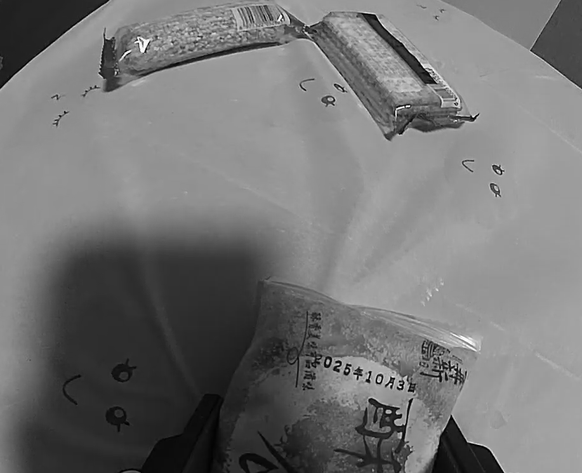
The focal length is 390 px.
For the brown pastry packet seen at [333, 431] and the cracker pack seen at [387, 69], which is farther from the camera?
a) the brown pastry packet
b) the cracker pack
b
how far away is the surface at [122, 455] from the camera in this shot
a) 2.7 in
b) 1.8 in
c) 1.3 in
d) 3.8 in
d
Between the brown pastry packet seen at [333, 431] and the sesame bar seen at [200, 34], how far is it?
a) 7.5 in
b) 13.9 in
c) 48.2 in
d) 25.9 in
a
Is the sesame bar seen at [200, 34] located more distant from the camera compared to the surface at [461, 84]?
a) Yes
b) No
b
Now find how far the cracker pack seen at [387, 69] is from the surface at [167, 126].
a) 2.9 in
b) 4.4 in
b
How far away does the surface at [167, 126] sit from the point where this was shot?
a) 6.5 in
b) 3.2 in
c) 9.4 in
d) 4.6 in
a
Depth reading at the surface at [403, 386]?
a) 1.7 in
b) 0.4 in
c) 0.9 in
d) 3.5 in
d
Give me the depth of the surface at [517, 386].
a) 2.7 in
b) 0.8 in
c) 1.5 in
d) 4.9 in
d
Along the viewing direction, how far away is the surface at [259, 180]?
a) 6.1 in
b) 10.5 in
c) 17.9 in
a
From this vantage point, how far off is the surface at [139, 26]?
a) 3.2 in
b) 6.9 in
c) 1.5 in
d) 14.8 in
b
